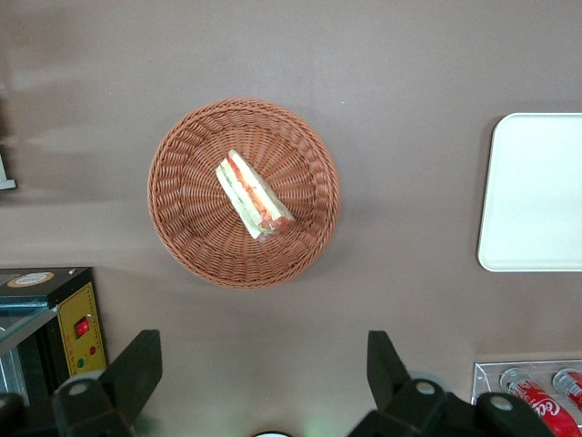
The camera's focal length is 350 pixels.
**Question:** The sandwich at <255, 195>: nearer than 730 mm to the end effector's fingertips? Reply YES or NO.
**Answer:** YES.

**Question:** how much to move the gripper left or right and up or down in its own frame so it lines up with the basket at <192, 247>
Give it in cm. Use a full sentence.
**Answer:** Aligning the claw with the basket at <192, 247> in the gripper frame takes 15.2 cm left and 5.6 cm down.

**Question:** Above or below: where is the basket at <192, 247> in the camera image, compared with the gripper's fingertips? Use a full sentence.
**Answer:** In the camera image, the basket at <192, 247> is above the gripper's fingertips.

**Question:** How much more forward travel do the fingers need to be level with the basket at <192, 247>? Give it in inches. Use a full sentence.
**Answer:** Along the tool axis, the basket at <192, 247> sits beyond the tool tip by 16.3 in.

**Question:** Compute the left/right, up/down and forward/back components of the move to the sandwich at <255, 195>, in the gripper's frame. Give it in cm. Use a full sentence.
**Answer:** In the gripper's frame, the offset from the fingertips to the sandwich at <255, 195> is 3.8 cm left, 3.6 cm up and 33.7 cm forward.

